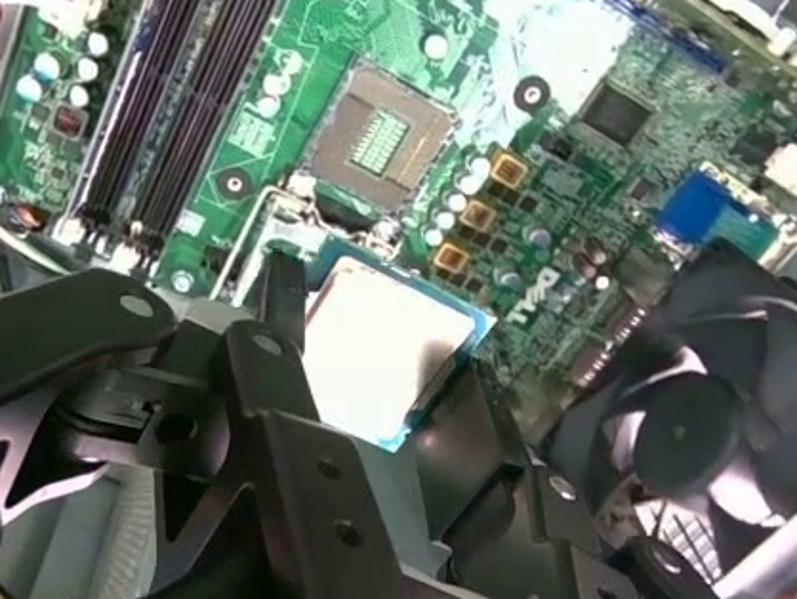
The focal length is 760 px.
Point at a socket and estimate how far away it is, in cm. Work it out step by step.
Pixel: (382, 126)
Endpoints: (351, 191), (409, 88)
Size in pixels = sqrt((409 - 351)^2 + (191 - 88)^2) = 118 px
Real size: about 3.9 cm
Distance from the camera = focal length * real size / size in pixels = 760 * 3.9 / 118 = 25.1 cm
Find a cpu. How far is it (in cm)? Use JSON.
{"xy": [382, 336], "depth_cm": 14.8}
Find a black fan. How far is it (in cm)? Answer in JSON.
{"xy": [719, 449], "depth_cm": 19.7}
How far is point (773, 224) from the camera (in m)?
0.249
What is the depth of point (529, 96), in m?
0.252
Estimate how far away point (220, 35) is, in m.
0.237
